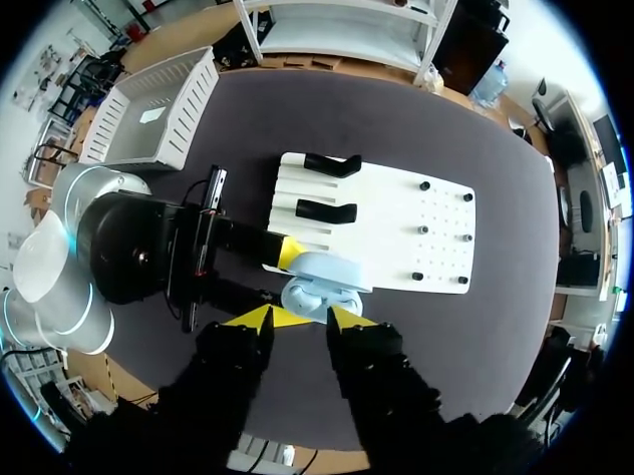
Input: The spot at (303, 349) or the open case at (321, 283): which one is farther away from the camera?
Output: The spot at (303, 349).
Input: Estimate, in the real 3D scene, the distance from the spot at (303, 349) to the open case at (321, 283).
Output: 188 millimetres.
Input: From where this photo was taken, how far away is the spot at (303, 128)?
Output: 281 millimetres.
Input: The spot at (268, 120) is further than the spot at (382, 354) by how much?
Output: 219 millimetres.
